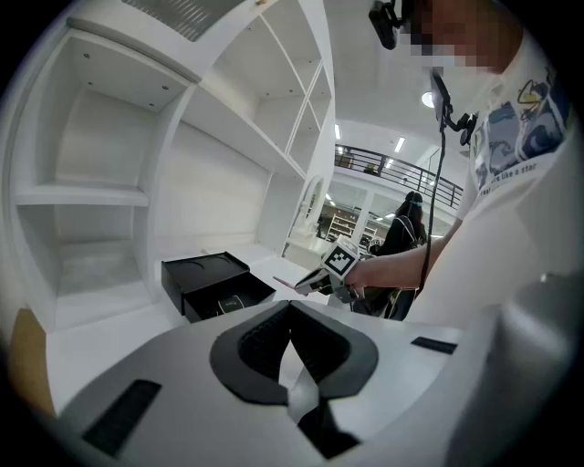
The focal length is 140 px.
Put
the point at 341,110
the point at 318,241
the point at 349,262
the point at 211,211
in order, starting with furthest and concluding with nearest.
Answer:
the point at 341,110 → the point at 318,241 → the point at 211,211 → the point at 349,262

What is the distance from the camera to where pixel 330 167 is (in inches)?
84.86

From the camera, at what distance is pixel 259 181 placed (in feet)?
2.595

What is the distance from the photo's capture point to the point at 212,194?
55.0cm

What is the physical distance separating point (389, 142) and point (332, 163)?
3.484m

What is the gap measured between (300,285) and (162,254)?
524 millimetres

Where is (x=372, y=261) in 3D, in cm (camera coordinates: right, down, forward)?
(19.9, 6.5, 29.8)

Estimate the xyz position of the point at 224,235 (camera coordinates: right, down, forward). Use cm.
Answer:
(-34.5, 0.9, 69.9)

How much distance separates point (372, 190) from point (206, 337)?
470.9 centimetres

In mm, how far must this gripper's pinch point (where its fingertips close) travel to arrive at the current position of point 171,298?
378

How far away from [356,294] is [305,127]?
2.941ft

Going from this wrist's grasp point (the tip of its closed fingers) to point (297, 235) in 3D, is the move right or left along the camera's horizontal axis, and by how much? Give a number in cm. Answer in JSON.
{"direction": "right", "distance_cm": 8.8}

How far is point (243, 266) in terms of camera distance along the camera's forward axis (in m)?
0.467

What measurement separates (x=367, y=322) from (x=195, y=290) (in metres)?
0.353

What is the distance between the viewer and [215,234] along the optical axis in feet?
2.104

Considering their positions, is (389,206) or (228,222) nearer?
(228,222)

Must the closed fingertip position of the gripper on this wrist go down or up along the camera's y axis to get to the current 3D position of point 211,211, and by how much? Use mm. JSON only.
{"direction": "up", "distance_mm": 158}

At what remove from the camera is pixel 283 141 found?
0.507 meters

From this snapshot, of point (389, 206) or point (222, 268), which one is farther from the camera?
point (389, 206)

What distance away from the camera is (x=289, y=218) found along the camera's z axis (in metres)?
0.843

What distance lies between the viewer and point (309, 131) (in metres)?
0.727

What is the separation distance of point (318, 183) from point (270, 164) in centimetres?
127.0

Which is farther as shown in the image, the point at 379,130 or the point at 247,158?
the point at 379,130

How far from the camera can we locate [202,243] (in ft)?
1.904

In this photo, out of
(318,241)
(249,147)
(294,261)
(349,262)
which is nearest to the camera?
(349,262)

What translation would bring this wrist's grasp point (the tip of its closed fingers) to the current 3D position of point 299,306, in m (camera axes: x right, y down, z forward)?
(0.000, 0.000, -0.015)

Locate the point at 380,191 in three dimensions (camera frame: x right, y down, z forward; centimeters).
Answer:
(275.5, -131.3, 366.0)
